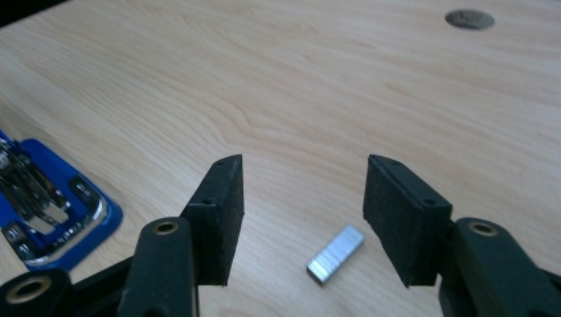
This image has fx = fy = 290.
Query: Should the camera swing left or right to carry the stapler away from the centre of the view?
1) left
2) right
Result: 2)
Query: Because of the stapler, which side of the frame is the risky lane, right or left?
1) right
2) left
Result: 2)
